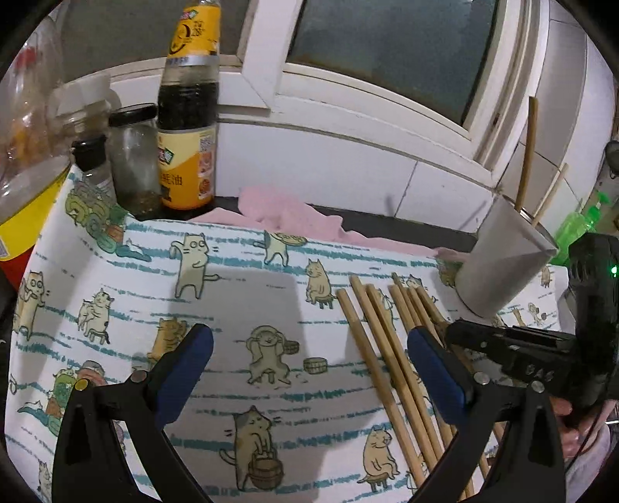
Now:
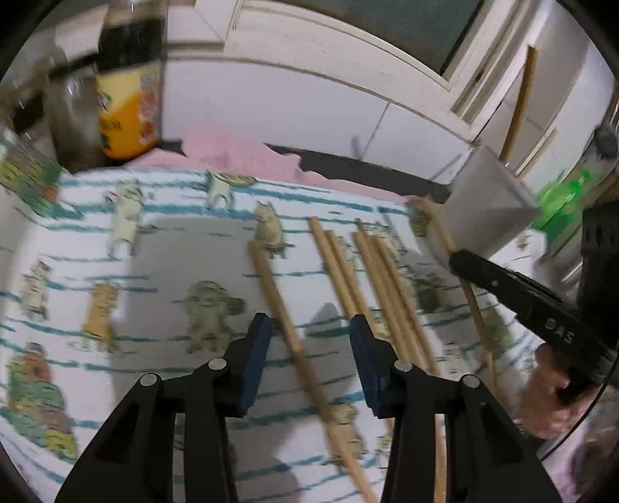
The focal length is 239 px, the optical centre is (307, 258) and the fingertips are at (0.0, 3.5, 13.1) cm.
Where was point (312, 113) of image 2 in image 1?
[350, 175]
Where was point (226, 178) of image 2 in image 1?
[281, 238]
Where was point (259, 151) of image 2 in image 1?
[307, 213]
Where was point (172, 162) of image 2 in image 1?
[231, 220]
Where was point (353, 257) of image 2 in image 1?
[390, 307]
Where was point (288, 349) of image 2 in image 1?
[335, 383]
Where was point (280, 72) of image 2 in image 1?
[320, 137]
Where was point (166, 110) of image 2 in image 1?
[219, 168]
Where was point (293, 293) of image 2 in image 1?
[339, 337]
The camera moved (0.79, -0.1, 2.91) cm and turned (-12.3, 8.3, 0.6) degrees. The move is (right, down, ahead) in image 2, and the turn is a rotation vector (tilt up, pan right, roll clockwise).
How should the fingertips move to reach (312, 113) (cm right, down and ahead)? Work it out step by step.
Match in image 1: (350, 175)
Lens distortion: too large to triangulate
Depth ≈ 23.5 cm
Right of the camera ≈ 0.6 cm
Down from the camera ≈ -16.5 cm
From the fingertips = (right, down, depth) - fingertips = (0.6, -16.5, 23.5) - (0.0, 3.5, 13.1) = (0.6, -20.0, 10.4) cm
Between the fingers? no
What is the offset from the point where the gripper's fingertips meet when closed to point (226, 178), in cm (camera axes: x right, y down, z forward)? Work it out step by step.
Match in image 1: (281, 238)
Lens distortion: too large to triangulate
Depth ≈ 16.2 cm
Right of the camera ≈ -6.0 cm
Down from the camera ≈ -5.9 cm
From the fingertips = (right, down, depth) - fingertips = (-6.0, -5.9, 16.2) - (0.0, 3.5, 13.1) = (-6.0, -9.4, 3.1) cm
Between the fingers? no
